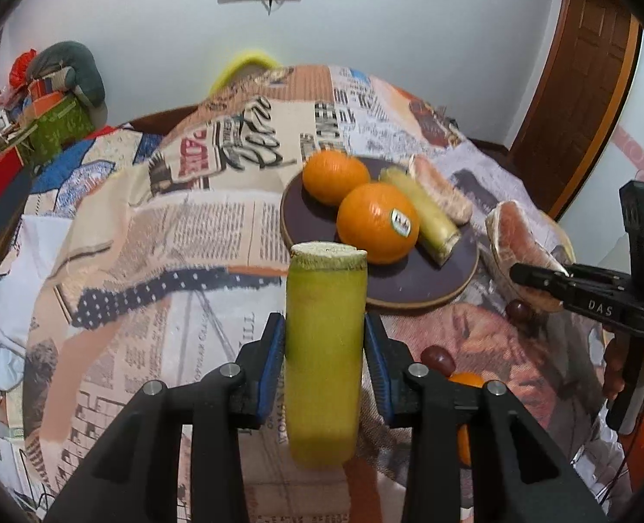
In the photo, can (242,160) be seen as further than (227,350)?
Yes

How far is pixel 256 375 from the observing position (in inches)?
3.05

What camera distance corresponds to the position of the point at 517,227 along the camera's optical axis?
0.19m

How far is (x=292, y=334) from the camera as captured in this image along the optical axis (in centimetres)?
10.7

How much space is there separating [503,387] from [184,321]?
0.18 meters

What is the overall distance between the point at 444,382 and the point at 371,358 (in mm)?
30

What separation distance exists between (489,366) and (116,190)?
1.393 feet

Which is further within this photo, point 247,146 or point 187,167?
point 247,146

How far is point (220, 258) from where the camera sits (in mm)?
197

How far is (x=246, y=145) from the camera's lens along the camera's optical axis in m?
0.36

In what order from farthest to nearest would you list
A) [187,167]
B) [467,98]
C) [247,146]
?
1. [467,98]
2. [247,146]
3. [187,167]

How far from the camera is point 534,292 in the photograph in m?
0.17

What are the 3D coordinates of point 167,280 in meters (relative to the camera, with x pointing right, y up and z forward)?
(-0.114, -0.015, 0.174)

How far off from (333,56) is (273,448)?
5.192ft

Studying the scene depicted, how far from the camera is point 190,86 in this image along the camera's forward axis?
1.07 m

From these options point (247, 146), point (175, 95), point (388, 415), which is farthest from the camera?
point (175, 95)

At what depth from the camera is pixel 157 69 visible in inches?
35.88

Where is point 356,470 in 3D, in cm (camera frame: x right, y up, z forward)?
(1.9, -11.9, 11.5)

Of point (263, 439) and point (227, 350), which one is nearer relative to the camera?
point (263, 439)

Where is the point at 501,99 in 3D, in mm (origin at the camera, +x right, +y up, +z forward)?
(1415, 1268, 1446)

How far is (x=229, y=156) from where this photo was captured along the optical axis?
299mm

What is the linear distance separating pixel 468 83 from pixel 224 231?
1.99 m

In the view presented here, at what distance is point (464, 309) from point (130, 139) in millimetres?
957
